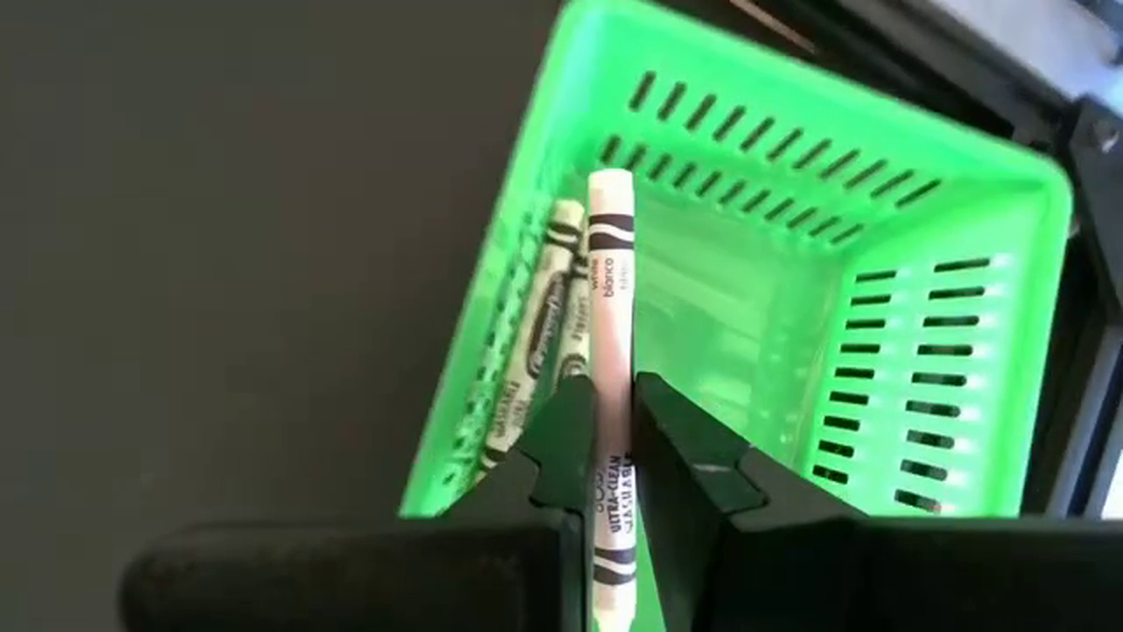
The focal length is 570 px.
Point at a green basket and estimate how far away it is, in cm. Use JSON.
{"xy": [851, 229], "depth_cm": 15.5}
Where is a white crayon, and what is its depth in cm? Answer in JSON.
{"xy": [609, 183], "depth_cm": 10.5}
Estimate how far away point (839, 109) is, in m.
0.12
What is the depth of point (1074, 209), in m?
0.18
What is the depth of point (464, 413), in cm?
10.5
